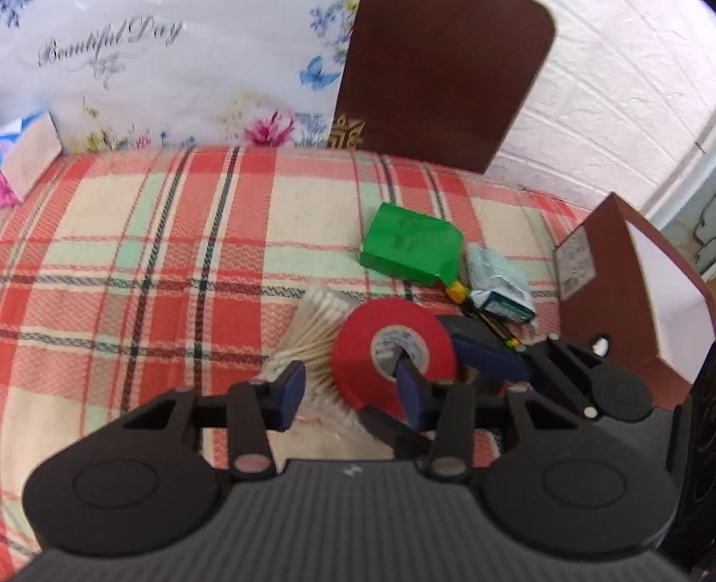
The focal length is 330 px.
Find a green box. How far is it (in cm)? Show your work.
Pixel: (408, 245)
Endpoints: (367, 232), (460, 261)
Span in pixels = √((460 − 367)² + (261 − 232)²) = 97 px
Actual span ≈ 7.6 cm
Distance from the camera = focal length × actual span / span in pixels = 330 × 7.6 / 97 = 25.9 cm
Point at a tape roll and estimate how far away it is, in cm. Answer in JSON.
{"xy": [381, 326], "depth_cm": 18.9}
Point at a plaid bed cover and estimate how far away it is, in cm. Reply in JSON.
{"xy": [150, 271], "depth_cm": 20.9}
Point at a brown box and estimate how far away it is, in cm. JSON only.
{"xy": [625, 284], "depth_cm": 19.7}
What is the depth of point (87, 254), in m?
0.201
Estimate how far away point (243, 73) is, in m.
0.249
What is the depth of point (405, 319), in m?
0.194
